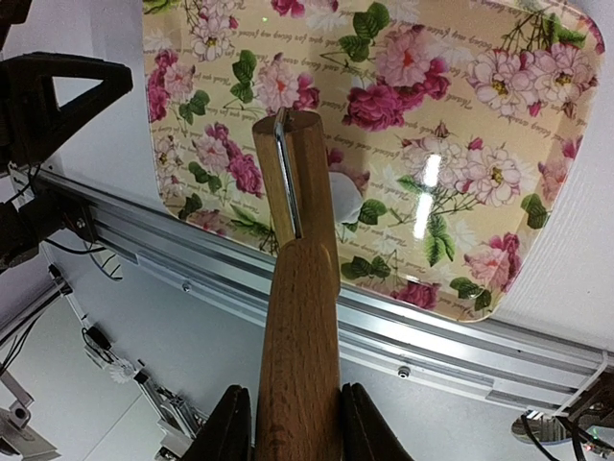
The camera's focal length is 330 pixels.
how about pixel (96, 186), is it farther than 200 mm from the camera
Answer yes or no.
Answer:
Yes
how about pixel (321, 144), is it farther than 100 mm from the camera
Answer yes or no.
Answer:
Yes
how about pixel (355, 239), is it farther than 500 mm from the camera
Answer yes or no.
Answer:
No
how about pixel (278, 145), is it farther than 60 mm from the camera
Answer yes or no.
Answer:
Yes
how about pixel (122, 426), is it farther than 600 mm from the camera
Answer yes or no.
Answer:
Yes
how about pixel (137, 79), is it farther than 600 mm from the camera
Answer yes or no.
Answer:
No
